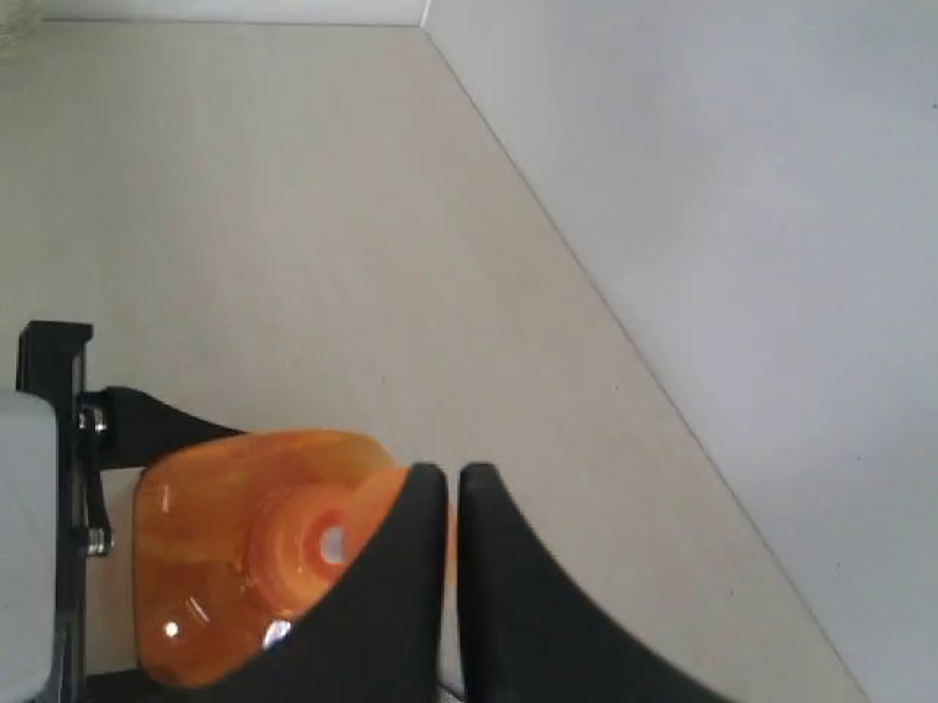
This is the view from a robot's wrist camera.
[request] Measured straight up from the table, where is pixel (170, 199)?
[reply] It's 0.0cm up.
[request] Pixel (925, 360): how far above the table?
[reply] It's 18.8cm up.
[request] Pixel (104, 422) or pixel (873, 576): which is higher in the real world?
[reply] Pixel (104, 422) is higher.
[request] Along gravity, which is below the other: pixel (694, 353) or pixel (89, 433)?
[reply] Pixel (694, 353) is lower.
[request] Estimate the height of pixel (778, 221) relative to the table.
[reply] It's 18.2cm up.
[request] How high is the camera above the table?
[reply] It's 44.6cm up.
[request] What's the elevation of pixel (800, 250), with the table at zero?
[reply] Its height is 17.8cm.
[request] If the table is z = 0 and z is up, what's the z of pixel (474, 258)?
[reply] It's 0.0cm up.
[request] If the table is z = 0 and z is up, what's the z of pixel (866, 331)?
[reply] Its height is 17.3cm.
